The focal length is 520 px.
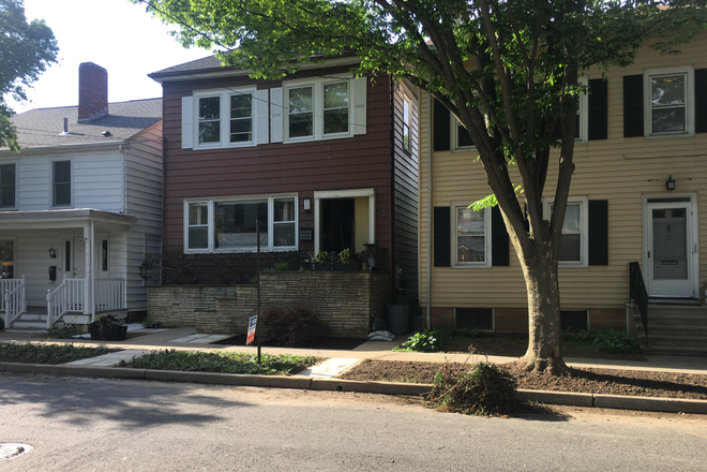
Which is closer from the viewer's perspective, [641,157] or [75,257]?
[641,157]

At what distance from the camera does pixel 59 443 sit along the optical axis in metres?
5.15

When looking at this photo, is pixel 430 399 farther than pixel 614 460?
Yes

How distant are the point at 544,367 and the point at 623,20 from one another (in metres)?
5.08

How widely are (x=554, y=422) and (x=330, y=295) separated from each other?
7004mm

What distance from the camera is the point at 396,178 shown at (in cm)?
1427

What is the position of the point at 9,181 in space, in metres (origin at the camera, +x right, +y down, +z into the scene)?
(-10.86, -1.71, 16.48)

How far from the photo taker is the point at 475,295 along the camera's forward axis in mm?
12547

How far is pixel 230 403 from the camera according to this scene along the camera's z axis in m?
6.91

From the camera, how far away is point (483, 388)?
21.5 ft

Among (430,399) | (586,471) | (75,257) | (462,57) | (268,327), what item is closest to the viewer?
(586,471)

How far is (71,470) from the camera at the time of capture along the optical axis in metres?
4.44

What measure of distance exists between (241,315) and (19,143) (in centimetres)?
973

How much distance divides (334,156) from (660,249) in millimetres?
8125

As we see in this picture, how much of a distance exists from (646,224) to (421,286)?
5.24m

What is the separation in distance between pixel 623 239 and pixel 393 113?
21.1ft

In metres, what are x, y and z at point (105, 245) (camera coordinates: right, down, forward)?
(-7.44, 0.27, 15.68)

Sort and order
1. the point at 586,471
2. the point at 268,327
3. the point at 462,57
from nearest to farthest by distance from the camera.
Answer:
the point at 586,471
the point at 462,57
the point at 268,327

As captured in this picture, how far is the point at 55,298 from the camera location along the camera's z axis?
1375cm

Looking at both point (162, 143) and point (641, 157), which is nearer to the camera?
point (641, 157)

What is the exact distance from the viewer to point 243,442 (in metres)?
5.18

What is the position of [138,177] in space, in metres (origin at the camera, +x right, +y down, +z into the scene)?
(-6.49, -1.76, 15.80)

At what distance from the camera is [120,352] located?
1061cm
